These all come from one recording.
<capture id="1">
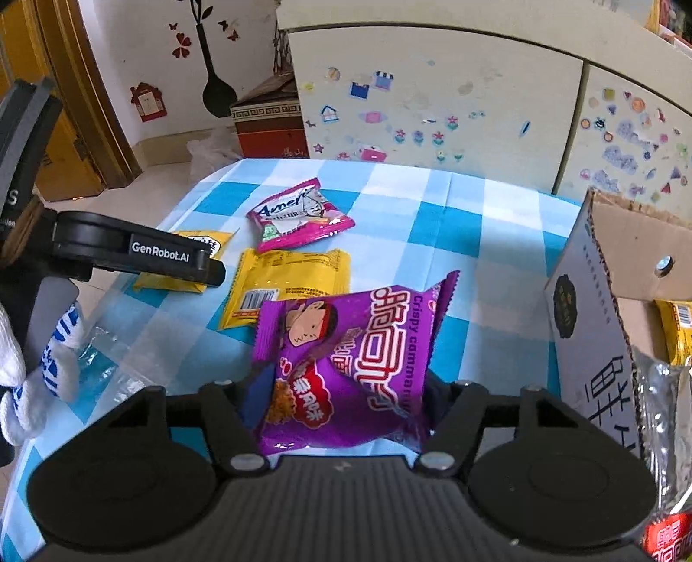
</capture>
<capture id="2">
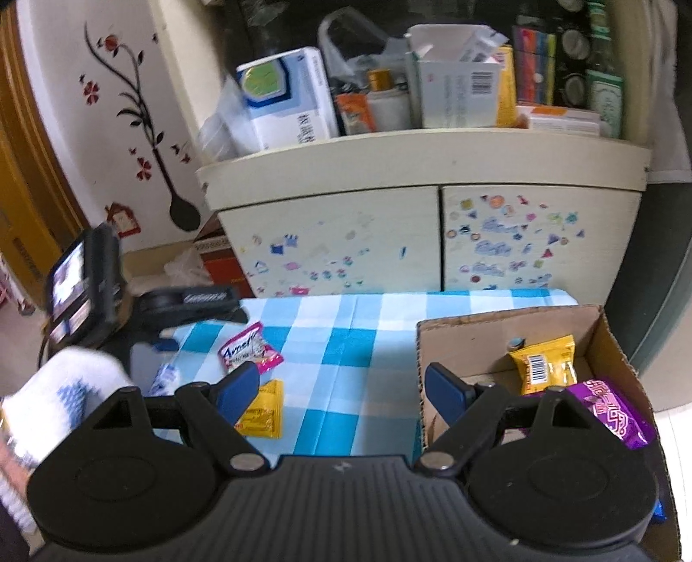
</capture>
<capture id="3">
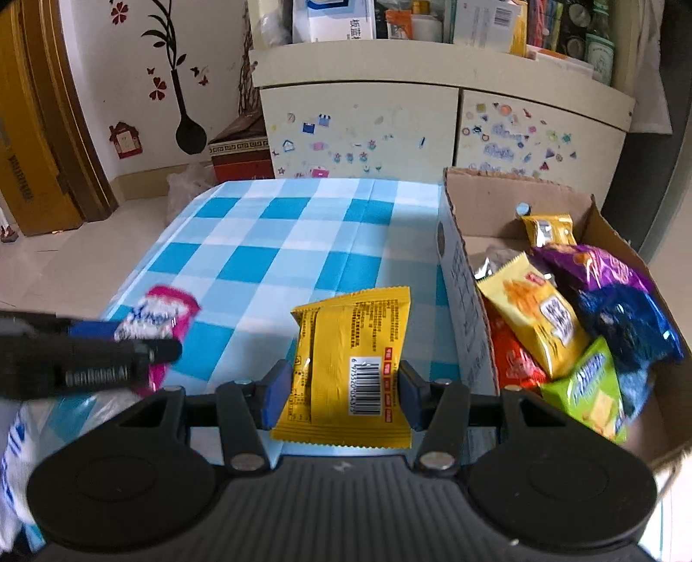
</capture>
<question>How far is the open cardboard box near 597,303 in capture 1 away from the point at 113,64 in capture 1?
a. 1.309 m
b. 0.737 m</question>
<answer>a</answer>
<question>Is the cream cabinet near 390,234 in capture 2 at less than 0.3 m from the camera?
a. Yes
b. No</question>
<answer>b</answer>
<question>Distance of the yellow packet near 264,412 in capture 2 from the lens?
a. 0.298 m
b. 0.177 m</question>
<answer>a</answer>
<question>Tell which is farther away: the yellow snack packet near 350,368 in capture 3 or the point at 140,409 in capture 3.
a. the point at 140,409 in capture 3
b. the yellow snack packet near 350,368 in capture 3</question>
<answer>b</answer>
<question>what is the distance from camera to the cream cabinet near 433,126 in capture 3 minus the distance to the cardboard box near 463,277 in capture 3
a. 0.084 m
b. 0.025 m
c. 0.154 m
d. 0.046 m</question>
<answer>c</answer>
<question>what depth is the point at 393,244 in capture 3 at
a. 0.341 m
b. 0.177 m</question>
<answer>a</answer>
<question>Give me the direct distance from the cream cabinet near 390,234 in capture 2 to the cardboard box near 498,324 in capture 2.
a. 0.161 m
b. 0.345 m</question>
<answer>a</answer>
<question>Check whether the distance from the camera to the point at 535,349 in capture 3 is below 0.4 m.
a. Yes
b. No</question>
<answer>a</answer>
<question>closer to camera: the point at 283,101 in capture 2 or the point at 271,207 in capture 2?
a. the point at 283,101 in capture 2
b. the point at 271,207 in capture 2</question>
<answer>a</answer>
